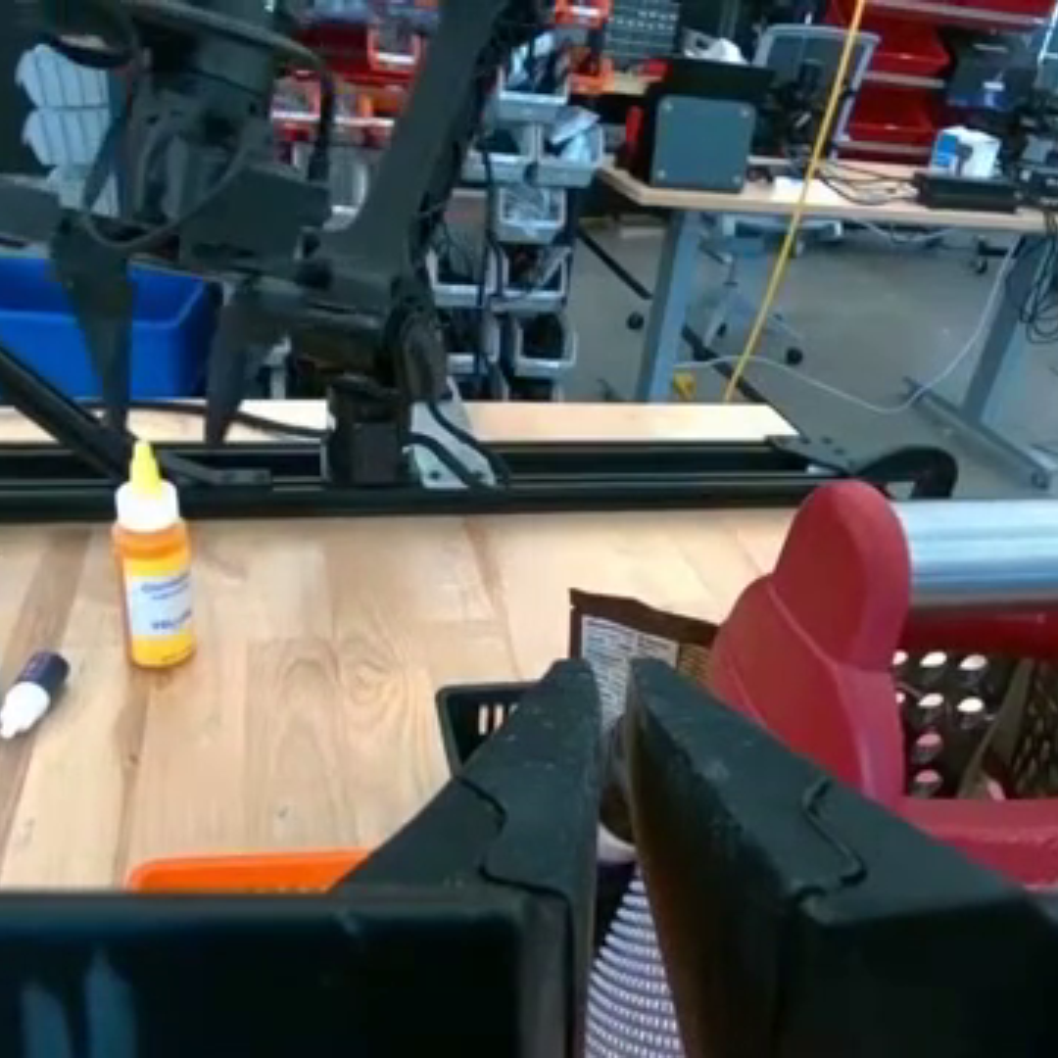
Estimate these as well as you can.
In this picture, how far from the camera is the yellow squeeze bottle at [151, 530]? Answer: 0.443 metres
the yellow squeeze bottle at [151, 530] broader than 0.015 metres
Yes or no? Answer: yes
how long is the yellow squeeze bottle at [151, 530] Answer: 0.114 metres
